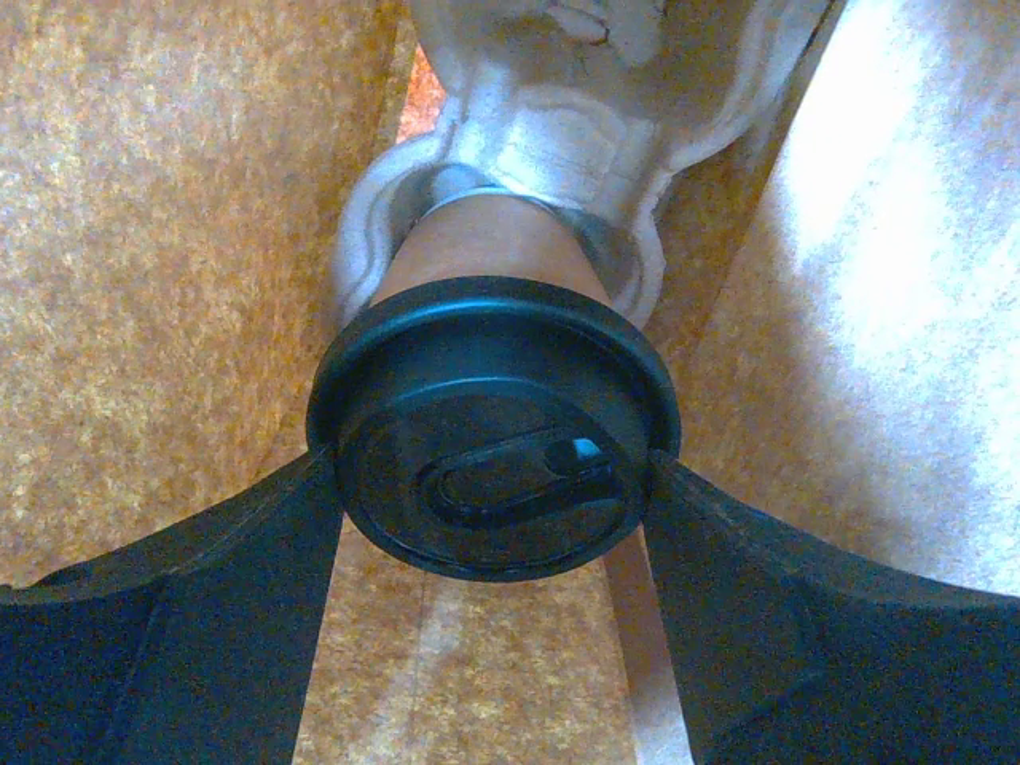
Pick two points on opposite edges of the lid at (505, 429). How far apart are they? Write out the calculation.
True size ~ 8.4 cm
Endpoints: (308, 429), (679, 429)
Size in pixels = 679 - 308 = 371 px
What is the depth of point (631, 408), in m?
0.14
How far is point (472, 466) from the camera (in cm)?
13.5
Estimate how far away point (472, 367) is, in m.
0.12
